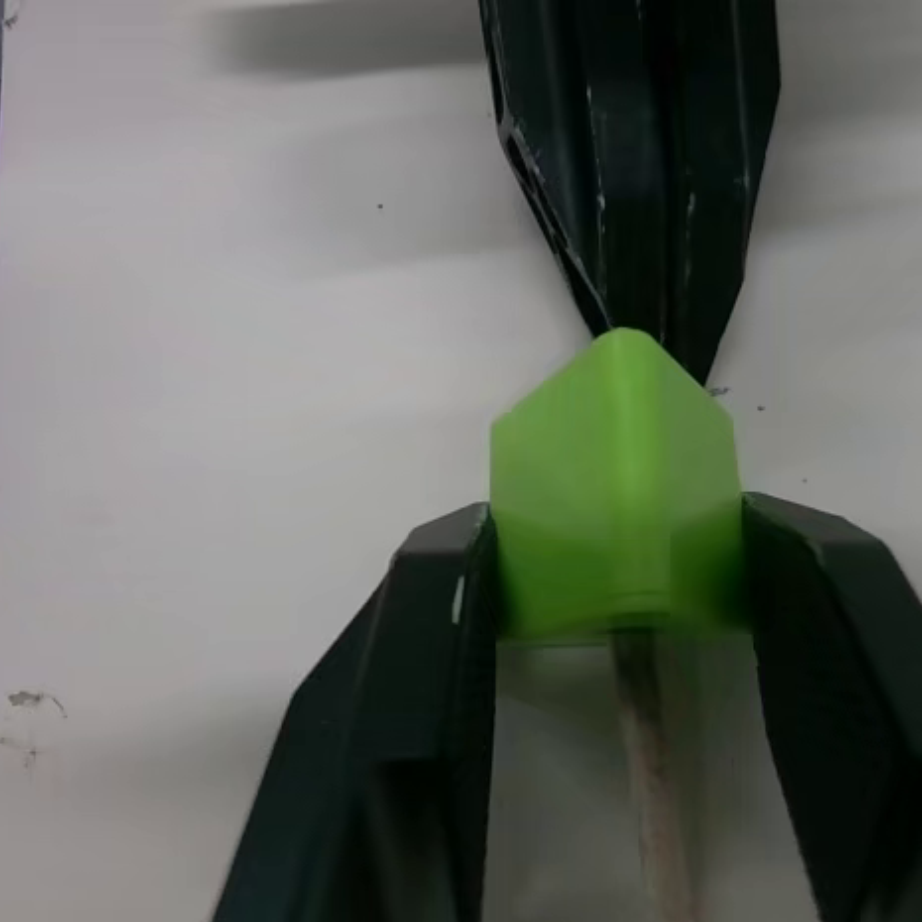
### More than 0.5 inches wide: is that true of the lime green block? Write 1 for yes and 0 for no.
1

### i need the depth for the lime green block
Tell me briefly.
3 inches or so.

